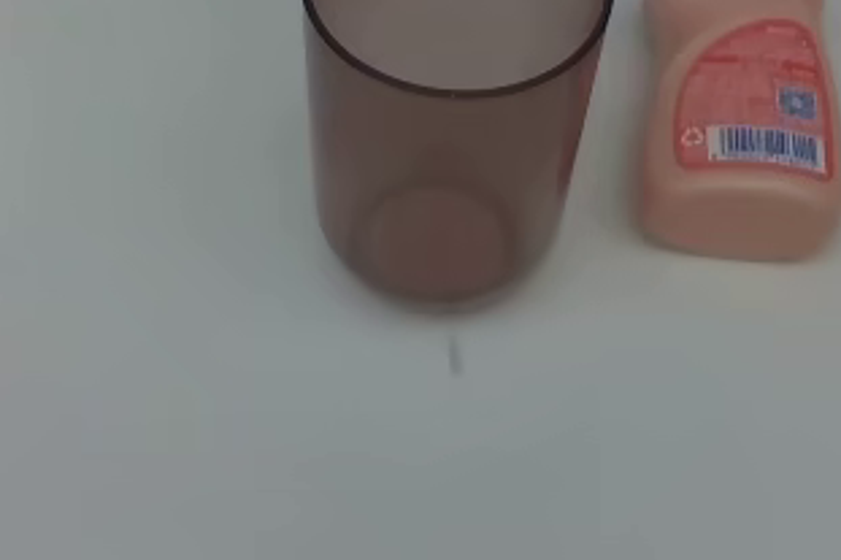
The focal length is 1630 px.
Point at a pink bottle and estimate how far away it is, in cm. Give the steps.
Pixel: (742, 177)
Edge pixels: (658, 86), (834, 86)
Span in the image = 834 - 658 = 176 px
Real span ≈ 4.7 cm
Distance from the camera = focal length * real span / span in the image = 1630 * 4.7 / 176 = 43.5 cm
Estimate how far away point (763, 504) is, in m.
0.392
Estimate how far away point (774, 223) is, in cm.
42.0
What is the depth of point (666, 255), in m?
0.436
